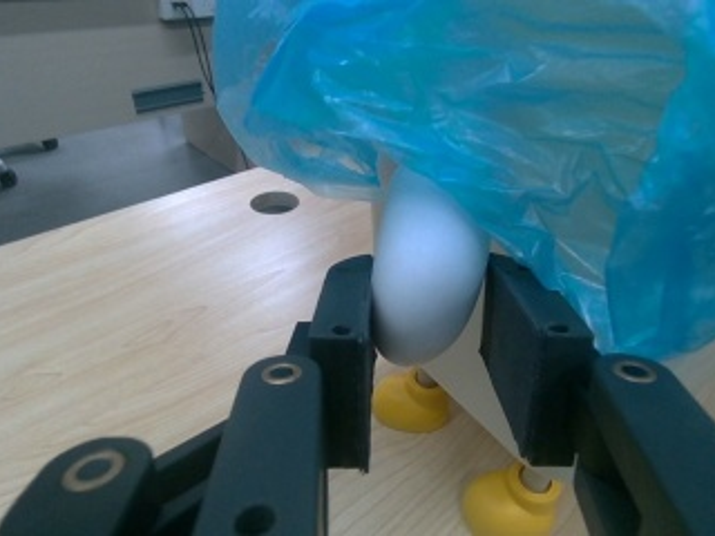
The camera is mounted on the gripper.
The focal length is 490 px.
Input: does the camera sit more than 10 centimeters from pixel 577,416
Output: No.
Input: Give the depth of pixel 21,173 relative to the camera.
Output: 181.5 centimeters.
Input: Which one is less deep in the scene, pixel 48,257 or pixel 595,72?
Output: Pixel 595,72.
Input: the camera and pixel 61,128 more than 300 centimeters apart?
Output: No.
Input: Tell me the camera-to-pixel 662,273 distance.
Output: 8.7 centimeters.
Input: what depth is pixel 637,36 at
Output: 7.4 centimeters.
